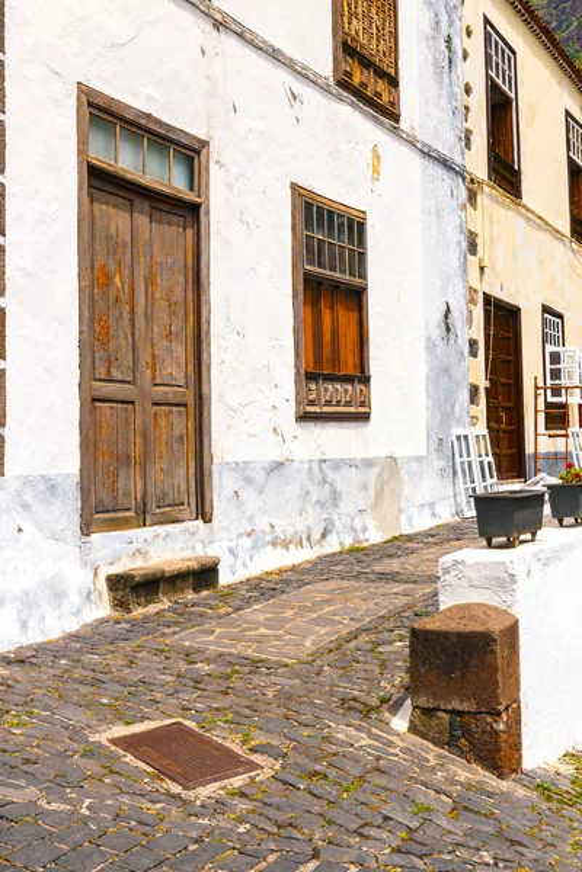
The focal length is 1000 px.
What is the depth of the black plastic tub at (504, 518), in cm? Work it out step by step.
Endpoints: (475, 518), (543, 518)
Real span ≈ 33.6 cm
Span in pixels = 543 − 475 = 68 px
Depth = focal length × real span ÷ span in pixels = 1000 × 33.6 ÷ 68 = 494.1 cm
